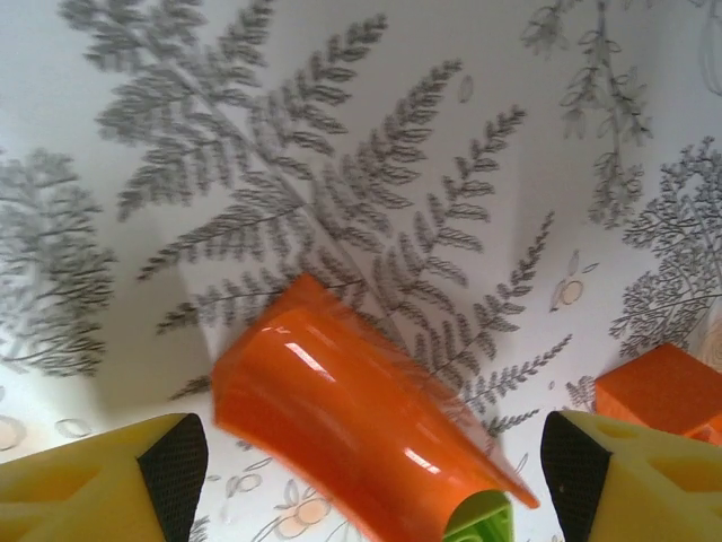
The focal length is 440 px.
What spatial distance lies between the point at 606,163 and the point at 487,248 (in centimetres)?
3.8

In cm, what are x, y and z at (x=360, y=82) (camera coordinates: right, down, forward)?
(-0.1, -3.7, 8.5)

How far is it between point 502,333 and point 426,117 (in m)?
0.07

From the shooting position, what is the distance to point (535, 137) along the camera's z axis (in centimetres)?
10.2

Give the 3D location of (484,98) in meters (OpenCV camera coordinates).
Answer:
(0.026, -0.037, 0.095)

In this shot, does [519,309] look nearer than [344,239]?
No

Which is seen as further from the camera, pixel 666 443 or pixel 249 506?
pixel 249 506

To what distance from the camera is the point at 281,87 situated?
0.08 metres

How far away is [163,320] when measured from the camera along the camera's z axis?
3.63 inches

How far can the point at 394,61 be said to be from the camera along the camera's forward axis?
8.6 cm

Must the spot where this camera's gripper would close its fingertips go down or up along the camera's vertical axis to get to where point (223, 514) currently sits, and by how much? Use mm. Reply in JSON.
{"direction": "down", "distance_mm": 32}

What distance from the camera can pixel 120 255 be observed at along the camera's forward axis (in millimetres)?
84

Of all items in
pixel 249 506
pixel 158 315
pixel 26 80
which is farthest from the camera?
pixel 249 506

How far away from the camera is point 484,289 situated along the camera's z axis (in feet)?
0.38

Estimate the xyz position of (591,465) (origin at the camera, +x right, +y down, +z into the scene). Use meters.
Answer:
(0.039, 0.033, 0.074)

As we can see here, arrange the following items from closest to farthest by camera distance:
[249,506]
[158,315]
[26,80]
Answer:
[26,80] < [158,315] < [249,506]

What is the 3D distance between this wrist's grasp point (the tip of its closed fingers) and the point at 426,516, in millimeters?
28

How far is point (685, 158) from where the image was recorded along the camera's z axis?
0.392 feet

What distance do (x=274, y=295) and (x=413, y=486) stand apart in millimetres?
54

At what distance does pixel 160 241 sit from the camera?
8.6 centimetres

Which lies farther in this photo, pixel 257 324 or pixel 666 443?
pixel 257 324

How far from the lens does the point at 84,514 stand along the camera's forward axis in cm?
5.7

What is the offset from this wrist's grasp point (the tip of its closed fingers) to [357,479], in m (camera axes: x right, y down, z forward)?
(-0.004, 0.011, 0.003)

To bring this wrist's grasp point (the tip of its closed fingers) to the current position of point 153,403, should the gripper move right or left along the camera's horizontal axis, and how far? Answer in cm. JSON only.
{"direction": "left", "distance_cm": 5.0}

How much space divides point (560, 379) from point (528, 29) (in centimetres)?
10.3

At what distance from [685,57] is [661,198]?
0.118ft
